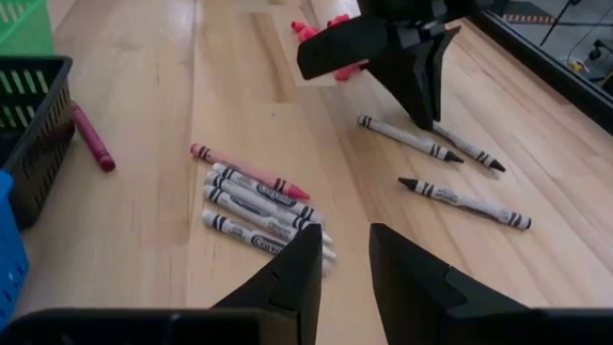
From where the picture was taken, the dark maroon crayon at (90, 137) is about two hundred forty-two millimetres away.
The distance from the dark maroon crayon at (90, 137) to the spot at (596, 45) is three thousand four hundred ninety-nine millimetres.
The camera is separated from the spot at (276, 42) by three hundred ninety-three millimetres.
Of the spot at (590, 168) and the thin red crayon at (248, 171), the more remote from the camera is the spot at (590, 168).
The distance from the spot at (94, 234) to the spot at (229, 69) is two hundred two millimetres.
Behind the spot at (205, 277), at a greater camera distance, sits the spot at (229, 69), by one hundred fifty-six millimetres.
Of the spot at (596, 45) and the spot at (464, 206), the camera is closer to the spot at (464, 206).
